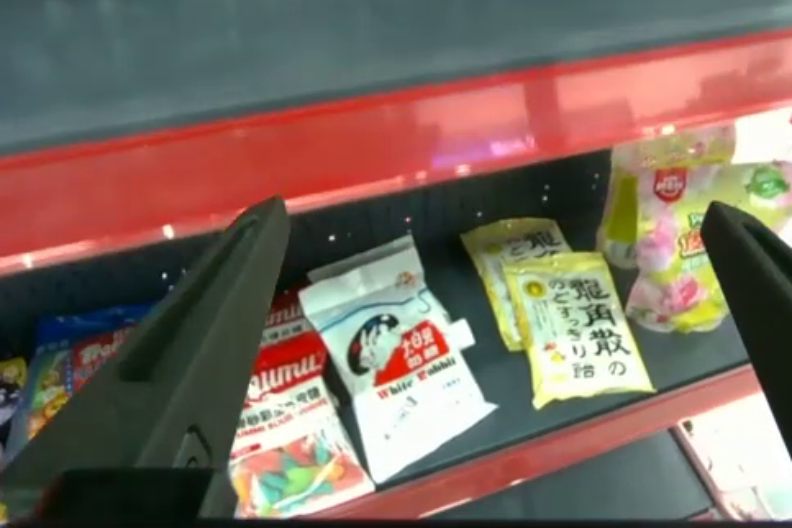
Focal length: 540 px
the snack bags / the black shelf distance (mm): 430
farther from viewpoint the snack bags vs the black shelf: snack bags
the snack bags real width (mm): 124
